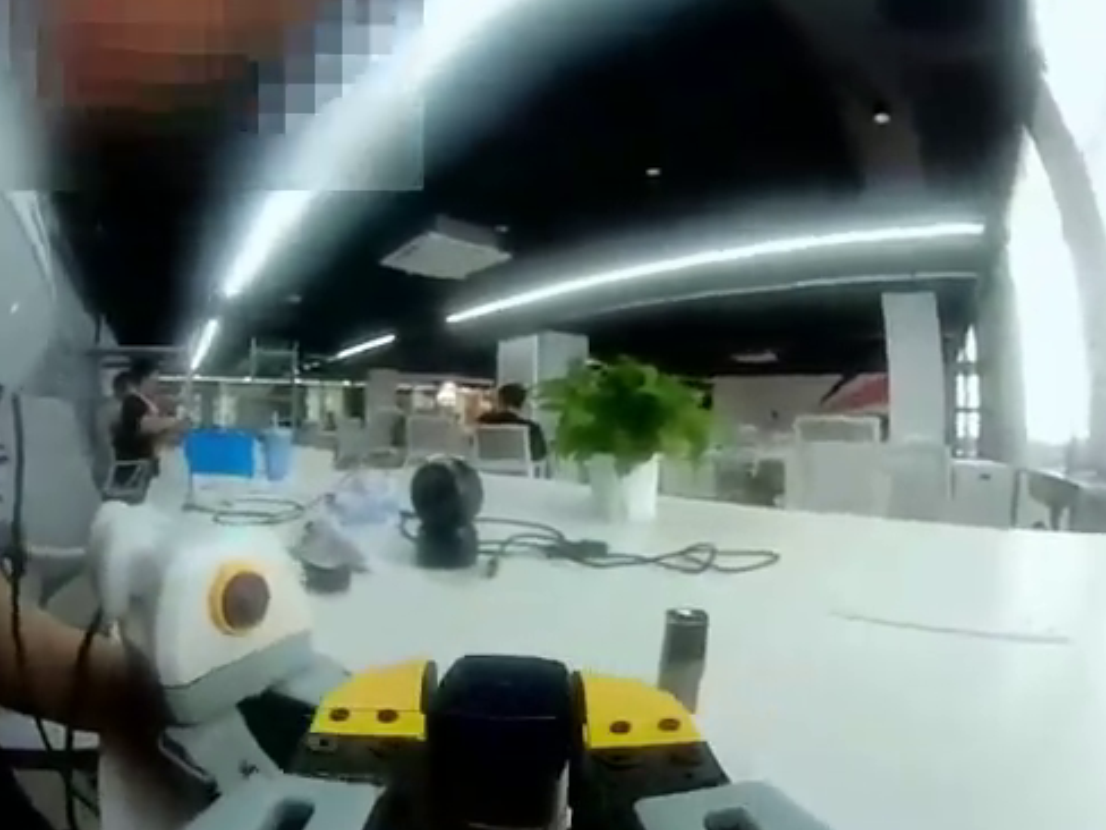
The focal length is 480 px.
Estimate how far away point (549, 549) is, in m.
0.681
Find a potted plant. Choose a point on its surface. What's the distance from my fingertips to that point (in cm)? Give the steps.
Where the fingertips would meet: at (563, 636), depth ≈ 12.8 cm
Potted plant: at (628, 413), depth ≈ 85.1 cm
Ahead = object depth - fingertip depth = 85.1 - 12.8 = 72.3 cm
Right of the fingertips ≈ 17.8 cm
Down from the fingertips ≈ -10.2 cm
Total distance = sqrt(ahead^2 + right^2 + down^2) = sqrt(72.3^2 + 17.8^2 + (-10.2)^2) = 75.2 cm
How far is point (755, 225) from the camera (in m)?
3.189
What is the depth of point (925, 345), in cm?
338.6
